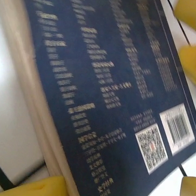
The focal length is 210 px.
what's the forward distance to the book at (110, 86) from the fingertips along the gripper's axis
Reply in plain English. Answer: 5 centimetres along the approach axis.
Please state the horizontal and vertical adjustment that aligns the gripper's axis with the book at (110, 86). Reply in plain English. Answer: 1 centimetre left and 3 centimetres up should do it.
